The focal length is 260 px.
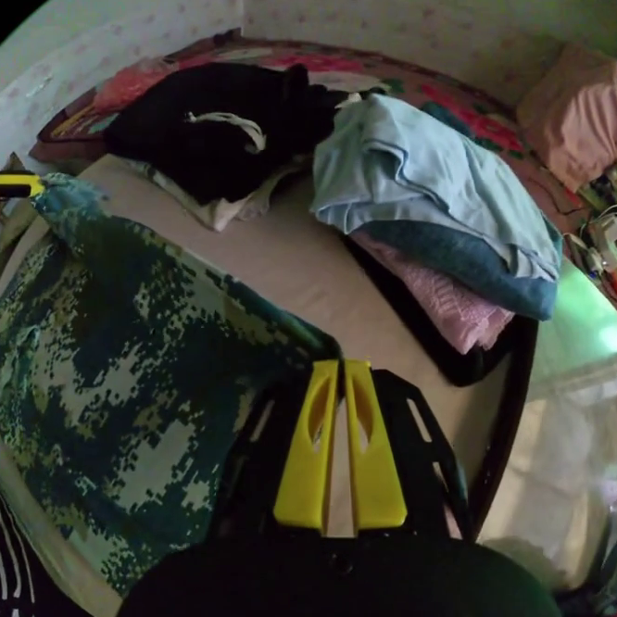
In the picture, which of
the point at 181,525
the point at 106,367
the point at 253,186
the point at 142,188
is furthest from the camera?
the point at 142,188

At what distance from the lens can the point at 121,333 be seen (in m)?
0.336

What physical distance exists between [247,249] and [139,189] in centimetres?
34.5

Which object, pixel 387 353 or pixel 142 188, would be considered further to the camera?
pixel 142 188

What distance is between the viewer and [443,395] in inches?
12.21

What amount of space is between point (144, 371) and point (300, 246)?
0.295m

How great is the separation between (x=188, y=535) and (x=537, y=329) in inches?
22.64

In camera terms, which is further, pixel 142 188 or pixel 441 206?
pixel 142 188

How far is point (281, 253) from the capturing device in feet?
1.336

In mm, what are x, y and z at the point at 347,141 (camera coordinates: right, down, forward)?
(39, -192, 267)

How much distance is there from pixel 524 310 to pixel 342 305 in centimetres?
25.5

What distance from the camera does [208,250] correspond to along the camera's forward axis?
41.0cm

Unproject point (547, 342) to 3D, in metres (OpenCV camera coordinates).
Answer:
(0.367, 0.032, 0.290)

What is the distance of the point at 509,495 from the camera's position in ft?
0.696

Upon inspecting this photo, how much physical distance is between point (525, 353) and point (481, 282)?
0.149 meters

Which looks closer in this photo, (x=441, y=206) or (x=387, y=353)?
(x=441, y=206)

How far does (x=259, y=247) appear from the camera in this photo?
41.2 centimetres

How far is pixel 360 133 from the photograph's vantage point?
256 mm

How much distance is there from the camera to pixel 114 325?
33.8cm

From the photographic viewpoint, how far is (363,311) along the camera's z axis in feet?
1.194

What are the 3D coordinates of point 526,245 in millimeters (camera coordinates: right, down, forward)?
(252, -90, 239)

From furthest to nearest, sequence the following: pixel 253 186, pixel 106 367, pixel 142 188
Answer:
pixel 142 188, pixel 253 186, pixel 106 367

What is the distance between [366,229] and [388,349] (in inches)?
6.47
